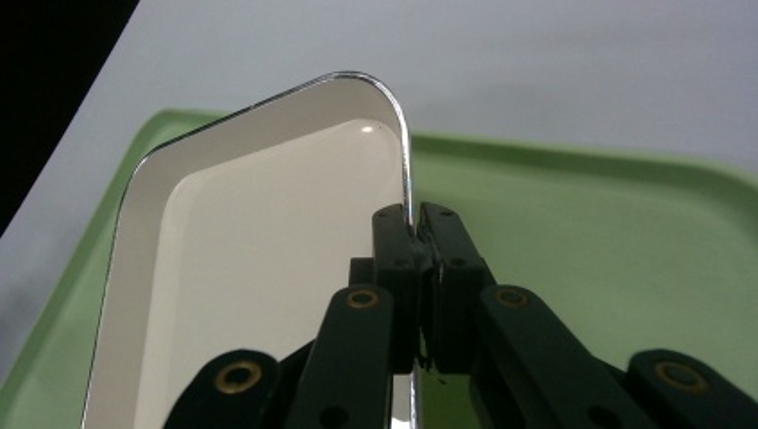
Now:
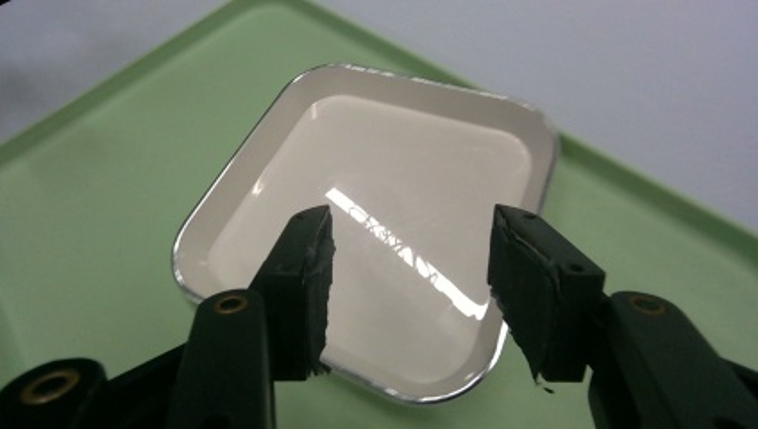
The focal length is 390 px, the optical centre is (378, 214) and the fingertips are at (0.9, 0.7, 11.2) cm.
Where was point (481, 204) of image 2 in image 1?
[363, 221]
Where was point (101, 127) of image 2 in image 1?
[74, 318]
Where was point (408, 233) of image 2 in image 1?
[311, 306]
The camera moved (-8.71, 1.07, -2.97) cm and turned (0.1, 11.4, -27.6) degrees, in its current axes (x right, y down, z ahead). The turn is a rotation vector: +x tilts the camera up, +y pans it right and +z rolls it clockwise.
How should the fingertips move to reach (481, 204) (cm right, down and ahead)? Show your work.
Same point in image 1: (363, 221)
Lens distortion: small
Corrected for the turn = (363, 221) rotated by (-0.1, -11.4, 27.6) degrees = (285, 195)
Parallax in x = 285 − 481 = -196 px
Pixels from centre = 285 − 378 = -93 px
Depth = (focal length × move right − pixels from centre × move ahead) ÷ parallax = (390 × (-8.71) − (-93) × (-2.97)) ÷ (-196) = (-3396.9 − 276.21) ÷ (-196) = -3673.11 ÷ (-196) = 18.7 cm
Right of the camera = (x − centre x) × depth ÷ focal length = (481 − 378) × 18.7 ÷ 390 = 4.9 cm
Down from the camera = (y − centre y) × depth ÷ focal length = (204 − 214) × 18.7 ÷ 390 = -0.5 cm
From the fingertips = (right, down, depth) − fingertips = (4.9, -0.5, 18.7) − (0.9, 0.7, 11.2) = (4.0, -1.2, 7.5) cm
Between the fingers? no
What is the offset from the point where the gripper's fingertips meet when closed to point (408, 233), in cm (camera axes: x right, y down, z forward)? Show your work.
Same point in image 1: (311, 306)
Lens distortion: small
Corrected for the turn = (311, 306) rotated by (-0.1, -11.4, 27.6) degrees = (191, 249)
Parallax in x = 191 − 408 = -217 px
Pixels from centre = 191 − 378 = -187 px
Depth = (focal length × move right − pixels from centre × move ahead) ÷ parallax = (390 × (-8.71) − (-187) × (-2.97)) ÷ (-217) = (-3396.9 − 555.39) ÷ (-217) = -3952.29 ÷ (-217) = 18.2 cm
Right of the camera = (x − centre x) × depth ÷ focal length = (408 − 378) × 18.2 ÷ 390 = 1.4 cm
Down from the camera = (y − centre y) × depth ÷ focal length = (233 − 214) × 18.2 ÷ 390 = 0.9 cm
From the fingertips = (right, down, depth) − fingertips = (1.4, 0.9, 18.2) − (0.9, 0.7, 11.2) = (0.5, 0.2, 7.0) cm
Between the fingers? no
